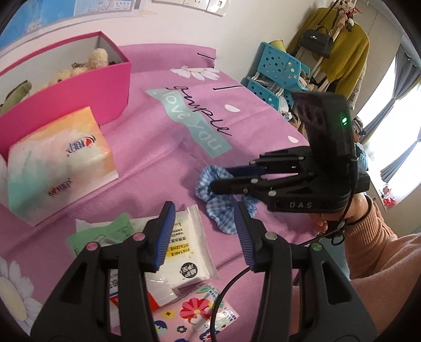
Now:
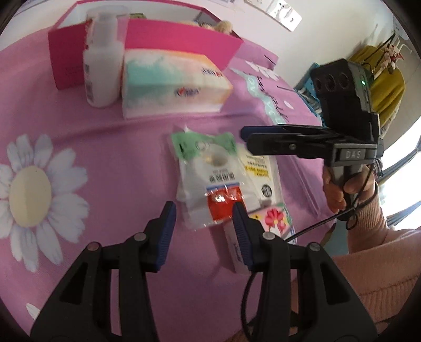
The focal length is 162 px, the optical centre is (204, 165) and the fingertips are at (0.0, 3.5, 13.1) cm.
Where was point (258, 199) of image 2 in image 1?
[172, 289]
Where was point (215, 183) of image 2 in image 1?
[113, 289]
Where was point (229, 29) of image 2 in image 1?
[102, 59]
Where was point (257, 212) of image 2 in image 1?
[172, 305]
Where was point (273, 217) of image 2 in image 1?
[192, 308]
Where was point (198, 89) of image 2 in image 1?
[67, 179]
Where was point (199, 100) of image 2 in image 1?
[81, 183]
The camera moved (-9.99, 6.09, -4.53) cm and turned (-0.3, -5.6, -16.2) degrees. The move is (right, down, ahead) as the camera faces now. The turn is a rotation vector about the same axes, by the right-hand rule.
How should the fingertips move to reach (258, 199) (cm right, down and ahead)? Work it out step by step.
Match in image 1: (172, 289)
Lens distortion: too large to triangulate
Estimated depth ≈ 16.2 cm
Right of the camera ≈ 5.8 cm
Down from the camera ≈ 3.6 cm
From the fingertips = (right, down, depth) - fingertips = (5.8, 3.6, 16.2) - (0.0, 3.5, 13.1) = (5.8, 0.1, 3.1) cm
Would closing now pinch that exact spot? no
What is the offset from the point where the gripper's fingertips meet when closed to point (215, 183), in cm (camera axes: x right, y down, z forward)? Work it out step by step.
Match in image 1: (113, 289)
Lens distortion: too large to triangulate
Estimated depth ≈ 14.0 cm
Right of the camera = (x - centre x) × depth / focal length = (215 - 204) × 14.0 / 162 = 1.0 cm
Down from the camera = (y - centre y) × depth / focal length = (183 - 165) × 14.0 / 162 = 1.6 cm
From the fingertips = (right, down, depth) - fingertips = (1.0, 1.6, 14.0) - (0.0, 3.5, 13.1) = (1.0, -1.9, 0.9) cm
Would closing now pinch that exact spot? maybe
